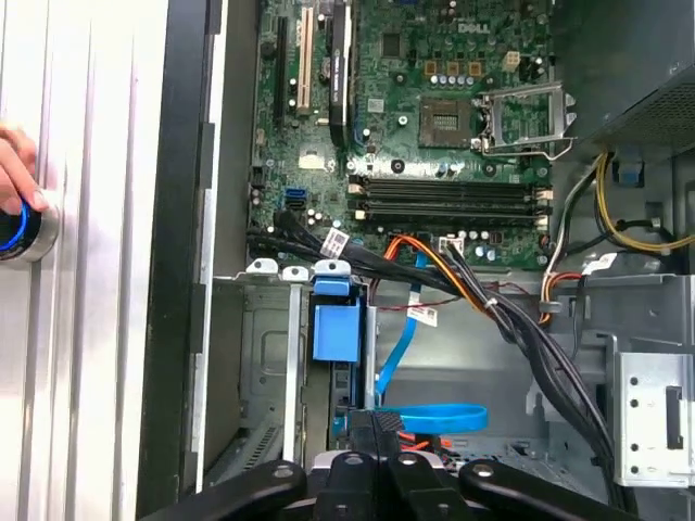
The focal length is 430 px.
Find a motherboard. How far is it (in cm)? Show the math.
Location: (434, 130)
Edge pixels: (256, 119), (560, 137)
Span in the image = sqrt((560 - 256)**2 + (137 - 119)**2) = 305 px
Real span ~ 24.2 cm
Depth = focal length * real span / span in the image = 430 * 24.2 / 305 = 34.1 cm
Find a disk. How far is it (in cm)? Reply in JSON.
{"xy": [335, 331], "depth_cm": 20.6}
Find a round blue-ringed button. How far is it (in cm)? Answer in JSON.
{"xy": [20, 230], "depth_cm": 34.7}
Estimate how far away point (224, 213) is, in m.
0.268
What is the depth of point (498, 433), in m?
0.355
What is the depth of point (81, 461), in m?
0.363
